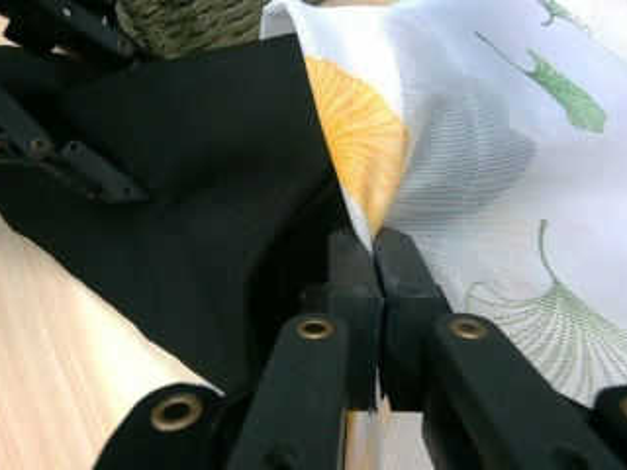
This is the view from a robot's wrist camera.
> Depth estimate for the surface at (185, 410), please. Reply in plain English.
6.1 centimeters from the camera.
> What's the range from the camera to the surface at (578, 378)? Reply in plain English.
Roughly 16.3 centimeters from the viewpoint.
> What is the Euclidean distance between the surface at (314, 132) and the surface at (285, 367)? Reply in plain English.
I'd say 11.5 centimeters.
> Depth of the surface at (144, 347) from the viewer? Reply in plain English.
Somewhere near 21.0 centimeters.
> For the log: distance between the surface at (294, 218) and the surface at (539, 243)? Reply in plain English.
They're about 10.9 centimeters apart.
> Estimate how far from the lens the surface at (294, 218) is. Reply in plain English.
Its depth is about 16.5 centimeters.
